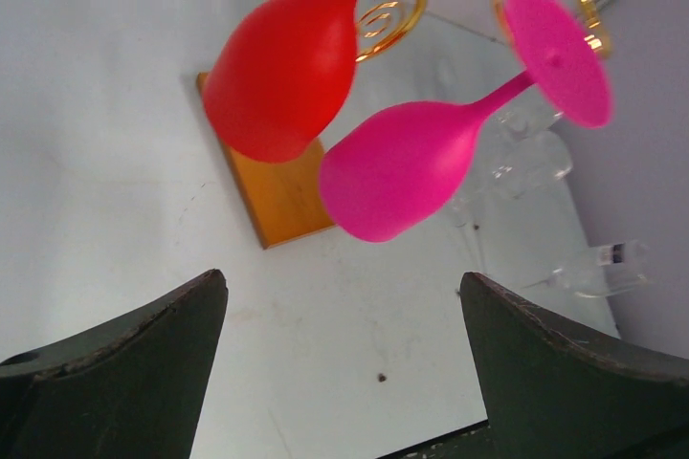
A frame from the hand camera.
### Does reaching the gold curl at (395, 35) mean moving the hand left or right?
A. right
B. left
A

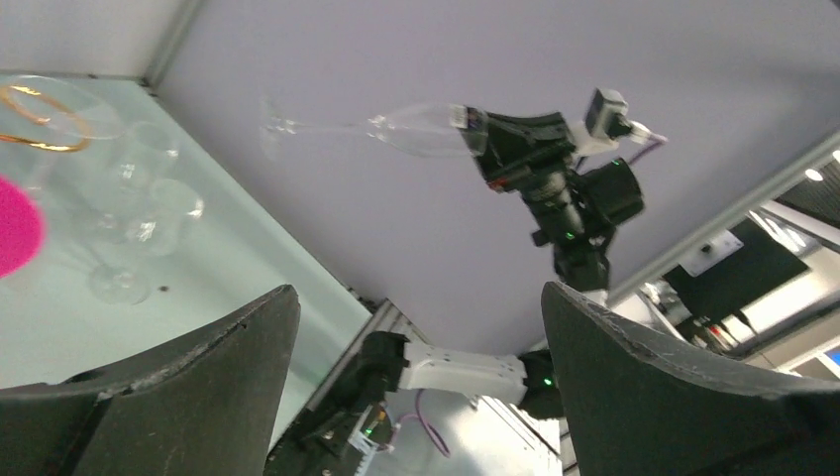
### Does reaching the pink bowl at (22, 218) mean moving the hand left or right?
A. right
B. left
B

